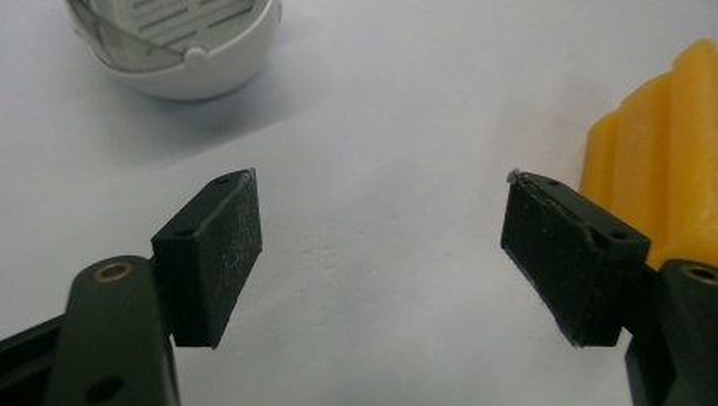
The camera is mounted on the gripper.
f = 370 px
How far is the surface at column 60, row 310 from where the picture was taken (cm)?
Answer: 14.4 cm.
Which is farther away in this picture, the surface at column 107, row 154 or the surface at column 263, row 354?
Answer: The surface at column 107, row 154.
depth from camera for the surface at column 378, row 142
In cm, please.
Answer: 20.0 cm.
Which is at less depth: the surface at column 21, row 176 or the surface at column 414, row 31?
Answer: The surface at column 21, row 176.
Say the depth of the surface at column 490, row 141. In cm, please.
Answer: 21.2 cm.
